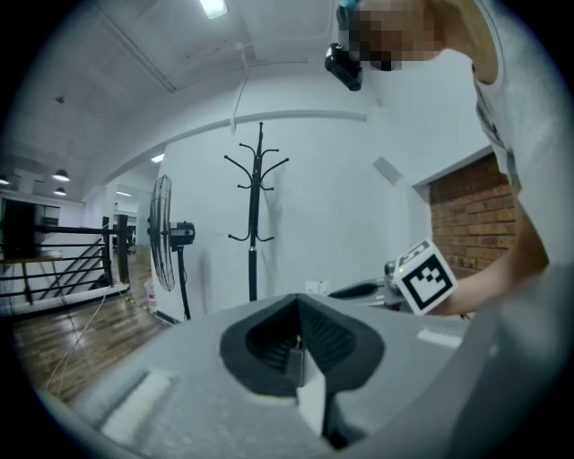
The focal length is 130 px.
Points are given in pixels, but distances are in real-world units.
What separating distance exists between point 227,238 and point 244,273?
11.98 inches

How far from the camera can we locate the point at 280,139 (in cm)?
100.6

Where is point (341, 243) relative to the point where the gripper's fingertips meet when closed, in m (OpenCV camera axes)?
(0.338, 0.050, 0.804)

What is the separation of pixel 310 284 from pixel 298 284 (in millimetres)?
474

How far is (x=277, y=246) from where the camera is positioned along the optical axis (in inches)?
37.60

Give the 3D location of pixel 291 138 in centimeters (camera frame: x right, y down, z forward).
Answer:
(-0.6, -74.5, 99.8)

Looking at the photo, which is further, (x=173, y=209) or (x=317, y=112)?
(x=173, y=209)

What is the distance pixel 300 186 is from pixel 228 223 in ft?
2.014

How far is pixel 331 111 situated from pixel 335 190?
2.425 feet

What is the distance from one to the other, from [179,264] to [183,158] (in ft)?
3.564

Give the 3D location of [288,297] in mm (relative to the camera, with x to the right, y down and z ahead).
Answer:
(-3, 56, 104)

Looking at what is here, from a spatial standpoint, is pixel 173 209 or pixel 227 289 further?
pixel 173 209

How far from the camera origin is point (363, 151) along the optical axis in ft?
3.075

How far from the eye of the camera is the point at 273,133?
1016 millimetres

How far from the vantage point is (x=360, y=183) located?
36.45 inches

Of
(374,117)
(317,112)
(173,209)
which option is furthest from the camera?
(173,209)

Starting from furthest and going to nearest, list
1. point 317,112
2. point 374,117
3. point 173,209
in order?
1. point 173,209
2. point 317,112
3. point 374,117

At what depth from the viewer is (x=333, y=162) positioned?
955 millimetres

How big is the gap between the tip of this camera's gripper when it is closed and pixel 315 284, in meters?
0.418

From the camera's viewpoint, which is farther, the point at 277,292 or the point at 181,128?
the point at 181,128

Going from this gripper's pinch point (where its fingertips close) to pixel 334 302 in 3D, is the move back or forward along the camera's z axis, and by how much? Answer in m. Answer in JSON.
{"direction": "back", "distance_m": 0.018}

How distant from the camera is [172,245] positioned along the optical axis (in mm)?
718

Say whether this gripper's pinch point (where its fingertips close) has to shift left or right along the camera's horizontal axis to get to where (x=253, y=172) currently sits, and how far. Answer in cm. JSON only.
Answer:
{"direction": "left", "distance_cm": 24.1}

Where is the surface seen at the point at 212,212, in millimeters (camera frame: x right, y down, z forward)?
(-651, -129, 1012)

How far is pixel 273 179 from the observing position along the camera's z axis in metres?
0.988

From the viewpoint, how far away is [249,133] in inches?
40.79

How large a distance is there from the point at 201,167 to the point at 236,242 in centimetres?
79.6
